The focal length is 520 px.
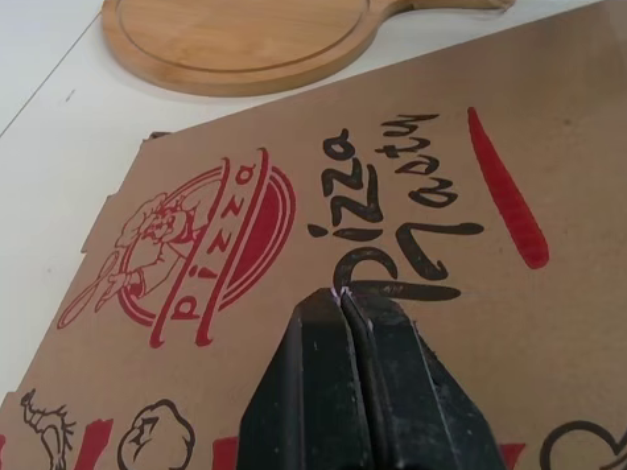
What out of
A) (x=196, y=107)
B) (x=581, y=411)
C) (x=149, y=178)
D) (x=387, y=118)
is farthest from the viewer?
(x=196, y=107)

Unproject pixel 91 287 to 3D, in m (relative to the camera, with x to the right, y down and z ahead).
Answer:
(-0.077, 0.018, 0.179)

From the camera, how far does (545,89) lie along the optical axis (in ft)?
0.478

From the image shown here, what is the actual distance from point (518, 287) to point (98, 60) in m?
0.331

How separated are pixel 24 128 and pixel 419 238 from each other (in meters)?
0.269

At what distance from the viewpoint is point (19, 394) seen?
0.157 m

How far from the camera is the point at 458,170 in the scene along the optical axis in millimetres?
141

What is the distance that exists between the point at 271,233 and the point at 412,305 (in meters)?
0.054

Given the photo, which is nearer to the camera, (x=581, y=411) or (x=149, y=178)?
(x=581, y=411)

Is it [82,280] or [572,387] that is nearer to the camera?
[572,387]

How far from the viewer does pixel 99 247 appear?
19.4 cm

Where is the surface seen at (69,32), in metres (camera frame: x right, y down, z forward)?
(-0.178, -0.148, 0.379)

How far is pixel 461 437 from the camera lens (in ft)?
0.203

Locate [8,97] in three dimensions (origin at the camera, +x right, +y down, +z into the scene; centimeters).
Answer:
(-19.4, -8.8, 32.6)

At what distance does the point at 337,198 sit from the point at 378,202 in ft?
0.046

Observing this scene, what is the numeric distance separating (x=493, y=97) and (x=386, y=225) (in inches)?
2.02

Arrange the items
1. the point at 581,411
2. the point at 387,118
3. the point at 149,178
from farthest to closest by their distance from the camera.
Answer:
the point at 149,178 > the point at 387,118 > the point at 581,411

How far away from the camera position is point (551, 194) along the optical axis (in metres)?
0.123

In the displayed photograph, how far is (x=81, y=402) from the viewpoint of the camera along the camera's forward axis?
0.471ft

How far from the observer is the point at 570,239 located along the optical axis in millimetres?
113

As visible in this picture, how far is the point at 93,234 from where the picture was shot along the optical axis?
0.666 ft

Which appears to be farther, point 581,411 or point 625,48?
point 625,48

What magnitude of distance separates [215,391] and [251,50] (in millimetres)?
253
